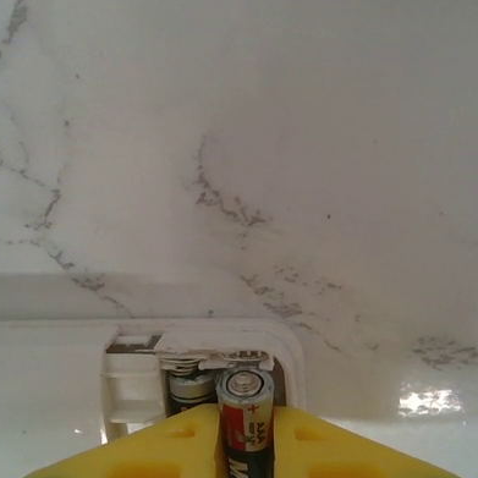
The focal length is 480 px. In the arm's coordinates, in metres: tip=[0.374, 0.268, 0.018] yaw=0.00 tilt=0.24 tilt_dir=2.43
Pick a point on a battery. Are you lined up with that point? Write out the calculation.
Battery: at (246, 427)
Going straight down, the gripper lands at: (246, 433)
Error right in the picture ≈ 0.002 m
Error up in the picture ≈ 0.009 m
Picture right, in the arm's axes = (cos(yaw), sin(yaw)) = (cos(0.00), sin(0.00)) = (1.000, 0.000)
Picture up, in the arm's axes = (-sin(yaw), cos(yaw)) = (0.000, 1.000)
Move = error right * picture right + error up * picture up = 0.002 * (1.000, 0.000) + 0.009 * (0.000, 1.000) = (0.002, 0.009) m
Goal = tip + move = (0.374, 0.268) + (0.002, 0.009) = (0.376, 0.277) m
Distance to move = sqrt(0.002^2 + 0.009^2) = 0.009 m
Lined up (within 0.02 m)? 0.009 < 0.02, so yes
